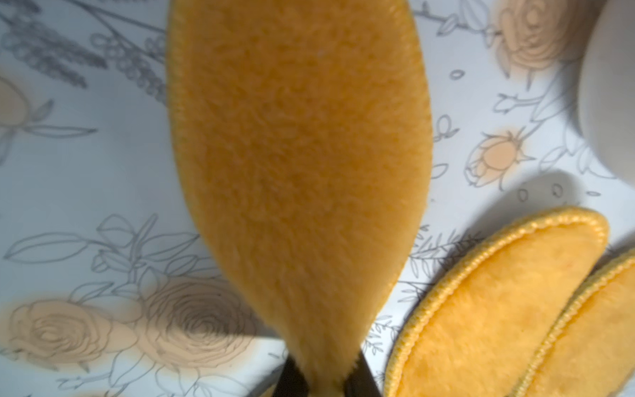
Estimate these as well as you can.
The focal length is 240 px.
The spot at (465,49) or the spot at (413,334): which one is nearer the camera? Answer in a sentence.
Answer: Between the spot at (465,49) and the spot at (413,334), the one more in the foreground is the spot at (465,49).
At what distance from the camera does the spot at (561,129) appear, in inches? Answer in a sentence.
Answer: The photo places the spot at (561,129) at a depth of 3.1 in.
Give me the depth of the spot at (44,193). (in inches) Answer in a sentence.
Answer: Judging by eye, the spot at (44,193) is 2.5 in from the camera.
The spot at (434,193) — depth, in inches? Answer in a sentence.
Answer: The range from the camera to the spot at (434,193) is 3.2 in.
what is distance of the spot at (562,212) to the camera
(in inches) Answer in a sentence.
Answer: Measured from the camera, the spot at (562,212) is 3.2 in away.
